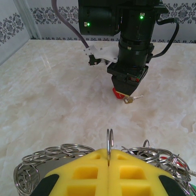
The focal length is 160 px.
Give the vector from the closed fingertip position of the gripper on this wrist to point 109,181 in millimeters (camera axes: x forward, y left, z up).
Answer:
(-34, 2, 3)

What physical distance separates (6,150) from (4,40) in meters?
0.498

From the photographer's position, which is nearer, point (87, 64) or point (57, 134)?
point (57, 134)

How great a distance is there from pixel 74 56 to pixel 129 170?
0.559 metres

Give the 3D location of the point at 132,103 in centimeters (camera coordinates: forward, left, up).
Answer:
(39.4, -8.6, -1.5)

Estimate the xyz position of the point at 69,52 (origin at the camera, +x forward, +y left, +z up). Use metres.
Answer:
(0.614, 0.108, 0.172)

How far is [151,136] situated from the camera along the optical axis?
1.069 feet

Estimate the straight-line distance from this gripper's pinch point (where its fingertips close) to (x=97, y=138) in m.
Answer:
0.254

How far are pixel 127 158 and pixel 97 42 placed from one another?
2.015 ft

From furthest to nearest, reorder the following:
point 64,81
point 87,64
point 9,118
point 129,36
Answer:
point 87,64
point 64,81
point 9,118
point 129,36

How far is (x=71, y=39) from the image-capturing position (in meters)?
0.775

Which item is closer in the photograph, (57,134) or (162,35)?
(57,134)

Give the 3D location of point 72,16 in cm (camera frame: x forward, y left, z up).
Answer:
(69.1, 10.6, 34.7)

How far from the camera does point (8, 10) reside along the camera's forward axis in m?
0.670

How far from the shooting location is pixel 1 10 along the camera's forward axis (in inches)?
25.25

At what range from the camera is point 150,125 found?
0.345 m

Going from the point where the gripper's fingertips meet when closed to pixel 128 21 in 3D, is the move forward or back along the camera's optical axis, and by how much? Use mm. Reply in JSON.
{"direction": "forward", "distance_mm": 154}

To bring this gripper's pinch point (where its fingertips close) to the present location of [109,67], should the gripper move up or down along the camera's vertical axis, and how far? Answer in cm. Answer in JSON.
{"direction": "up", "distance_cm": 9.5}

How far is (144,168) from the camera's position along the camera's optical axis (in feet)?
0.224

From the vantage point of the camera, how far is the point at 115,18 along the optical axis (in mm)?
247

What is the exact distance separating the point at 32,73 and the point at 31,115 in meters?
0.188

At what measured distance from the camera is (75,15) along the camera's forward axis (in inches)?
26.95

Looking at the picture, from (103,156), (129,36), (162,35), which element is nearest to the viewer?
(103,156)

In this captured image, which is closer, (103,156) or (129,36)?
(103,156)

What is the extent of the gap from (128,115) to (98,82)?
148mm

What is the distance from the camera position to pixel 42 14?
0.727 meters

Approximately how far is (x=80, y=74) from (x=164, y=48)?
1.005ft
